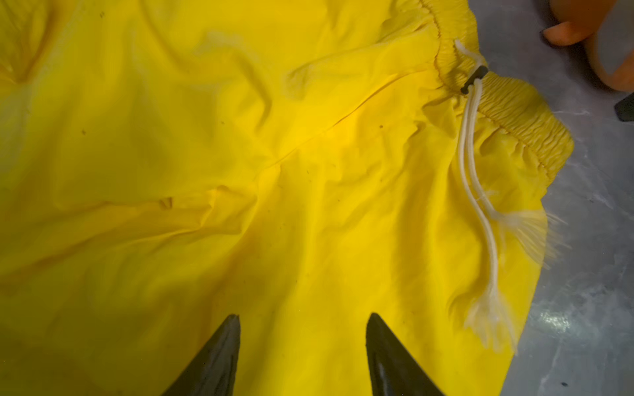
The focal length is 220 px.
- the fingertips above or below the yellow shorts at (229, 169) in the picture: below
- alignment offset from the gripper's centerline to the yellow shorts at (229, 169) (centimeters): left: 5 / up: 3
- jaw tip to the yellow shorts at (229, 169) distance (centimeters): 11
